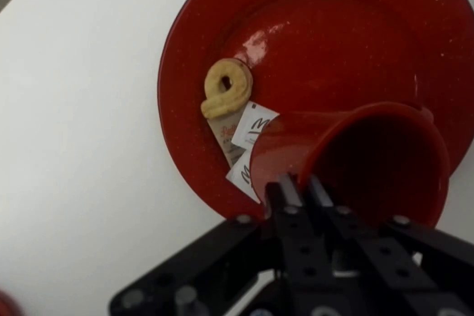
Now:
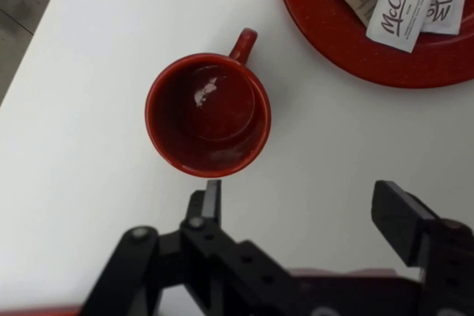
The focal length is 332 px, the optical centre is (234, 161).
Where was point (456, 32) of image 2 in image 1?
hidden
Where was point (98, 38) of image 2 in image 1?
[15, 79]
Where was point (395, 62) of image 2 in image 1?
[246, 203]
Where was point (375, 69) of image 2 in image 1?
[228, 202]
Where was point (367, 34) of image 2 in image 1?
[230, 172]
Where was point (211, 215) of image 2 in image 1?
on the gripper
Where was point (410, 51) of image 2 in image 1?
[260, 199]
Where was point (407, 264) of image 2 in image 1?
on the gripper
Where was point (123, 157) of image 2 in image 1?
[16, 179]
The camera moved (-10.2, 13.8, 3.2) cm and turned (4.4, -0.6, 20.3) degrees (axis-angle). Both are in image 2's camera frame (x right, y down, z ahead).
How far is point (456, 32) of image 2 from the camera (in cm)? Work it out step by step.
Same point in image 1: hidden, so can't triangulate
Depth ≈ 26.9 cm
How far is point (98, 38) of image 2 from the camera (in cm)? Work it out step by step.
Same point in image 1: (15, 79)
Lens distortion: small
Without the rotation = (15, 79) rotated by (-4.4, 0.6, -20.3) degrees = (11, 184)
Disparity in y = 184 − 38 = 146 px
Pixels from centre = 184 − 161 = 23 px
Depth = (focal length × move down − pixels from centre × move ahead) / disparity = (332 × 13.8 − 23 × 3.2) / 146 = (4581.6 − 73.6) / 146 = 4508 / 146 = 30.9 cm
